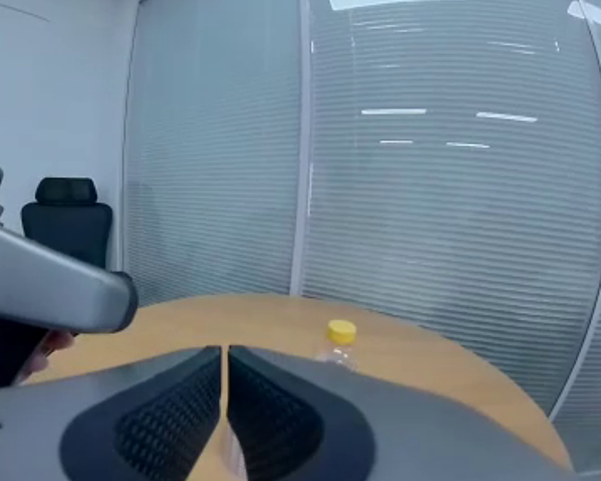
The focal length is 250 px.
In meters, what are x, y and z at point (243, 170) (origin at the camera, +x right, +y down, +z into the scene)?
(-0.220, -0.283, 0.973)

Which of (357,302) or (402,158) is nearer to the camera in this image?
(402,158)

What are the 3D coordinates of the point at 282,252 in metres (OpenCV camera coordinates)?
(-0.069, 0.045, 0.976)

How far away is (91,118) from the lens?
42.70 inches

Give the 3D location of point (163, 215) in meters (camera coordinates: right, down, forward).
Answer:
(-0.680, -0.121, 1.131)

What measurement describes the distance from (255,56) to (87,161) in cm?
116.9

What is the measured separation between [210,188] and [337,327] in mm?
863

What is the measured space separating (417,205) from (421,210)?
0.02 metres

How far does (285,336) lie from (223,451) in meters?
0.37

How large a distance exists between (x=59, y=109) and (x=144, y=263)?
107.0cm

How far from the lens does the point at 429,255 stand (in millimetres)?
833

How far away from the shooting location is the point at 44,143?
85.1 cm

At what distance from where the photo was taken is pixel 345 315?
2.696 ft

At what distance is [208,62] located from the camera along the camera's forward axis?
94.0 cm

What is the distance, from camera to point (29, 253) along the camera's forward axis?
5.8 centimetres

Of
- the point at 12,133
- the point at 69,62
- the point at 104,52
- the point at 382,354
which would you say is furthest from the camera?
the point at 104,52

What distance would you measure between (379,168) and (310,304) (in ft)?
1.67

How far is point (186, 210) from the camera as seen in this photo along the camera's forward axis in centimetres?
108.0

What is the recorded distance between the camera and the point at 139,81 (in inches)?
41.99

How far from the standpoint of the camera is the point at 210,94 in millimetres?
962

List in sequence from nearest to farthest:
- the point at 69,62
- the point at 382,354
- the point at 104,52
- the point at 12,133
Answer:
the point at 382,354 → the point at 12,133 → the point at 69,62 → the point at 104,52

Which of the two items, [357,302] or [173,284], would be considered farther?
[173,284]

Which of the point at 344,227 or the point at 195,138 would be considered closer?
the point at 344,227
